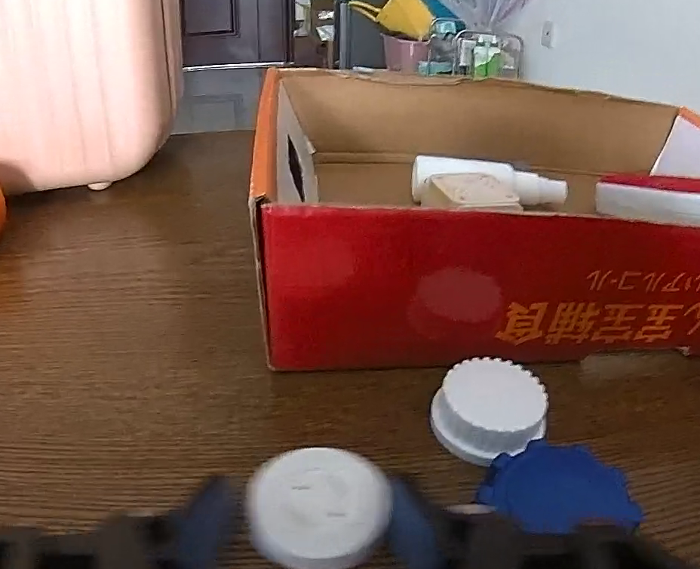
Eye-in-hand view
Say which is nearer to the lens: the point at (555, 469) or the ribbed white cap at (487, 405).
the point at (555, 469)
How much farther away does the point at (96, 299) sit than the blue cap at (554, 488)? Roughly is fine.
0.10 m
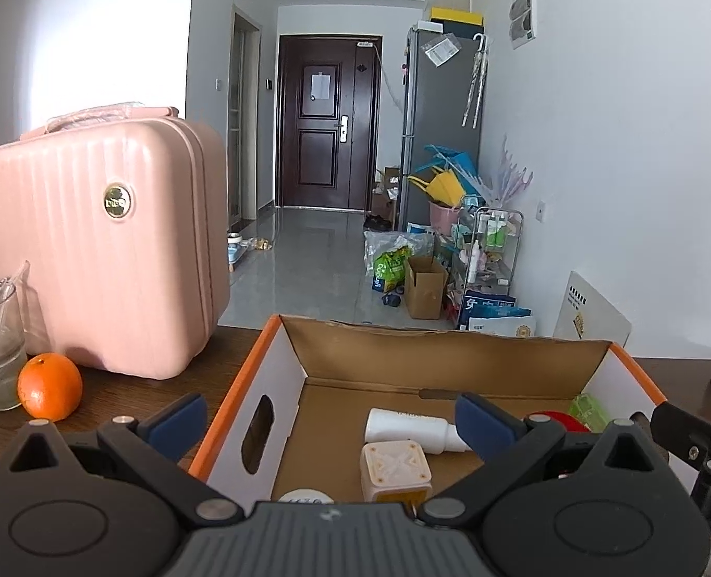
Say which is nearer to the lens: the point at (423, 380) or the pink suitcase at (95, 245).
the pink suitcase at (95, 245)
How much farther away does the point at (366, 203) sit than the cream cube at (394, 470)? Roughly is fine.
4.29 m
